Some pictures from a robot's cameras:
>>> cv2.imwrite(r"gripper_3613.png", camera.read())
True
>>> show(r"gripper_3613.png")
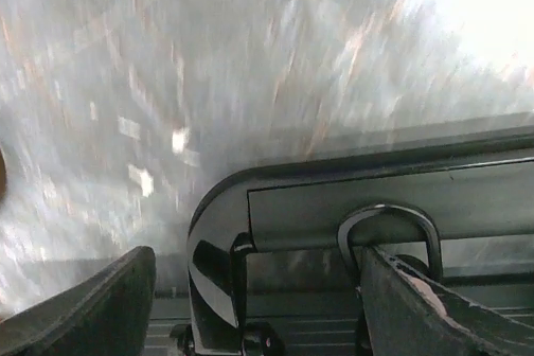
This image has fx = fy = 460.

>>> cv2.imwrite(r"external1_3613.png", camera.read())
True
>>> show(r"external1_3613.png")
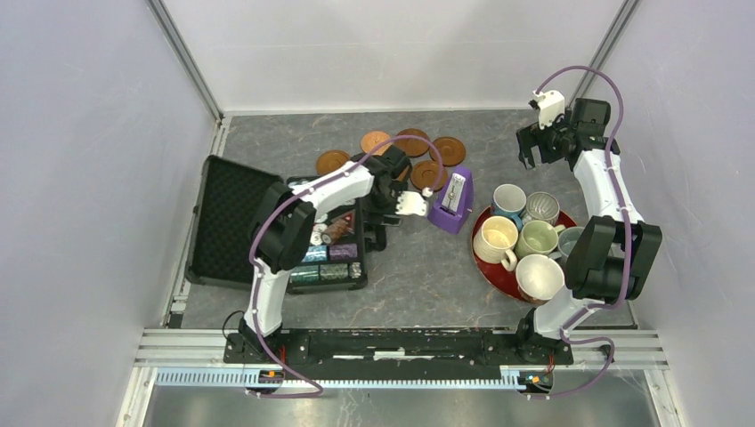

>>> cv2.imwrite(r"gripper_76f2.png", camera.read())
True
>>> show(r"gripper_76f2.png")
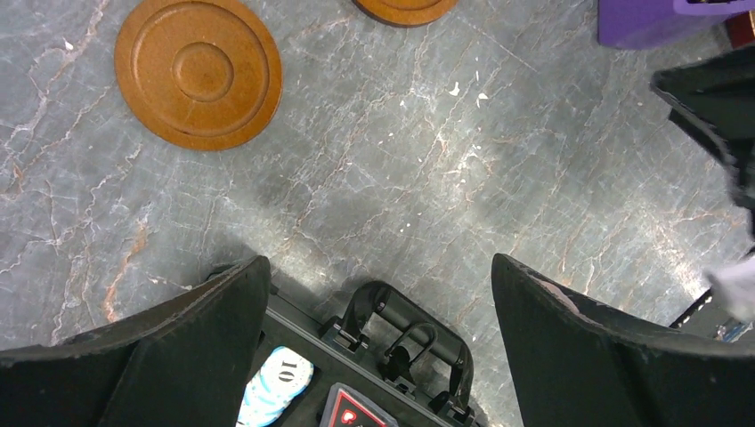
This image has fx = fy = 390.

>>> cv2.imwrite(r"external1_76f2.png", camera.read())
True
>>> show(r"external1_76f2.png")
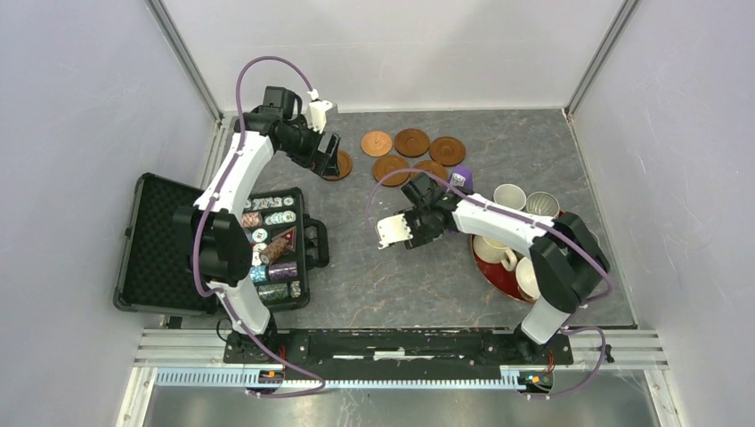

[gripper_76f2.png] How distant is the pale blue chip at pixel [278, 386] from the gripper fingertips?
~19.2 centimetres

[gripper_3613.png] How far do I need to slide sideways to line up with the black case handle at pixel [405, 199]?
right: 4.3 centimetres

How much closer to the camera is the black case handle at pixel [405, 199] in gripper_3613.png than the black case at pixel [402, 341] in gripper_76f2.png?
21.5 centimetres

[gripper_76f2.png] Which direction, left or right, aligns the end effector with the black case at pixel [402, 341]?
right

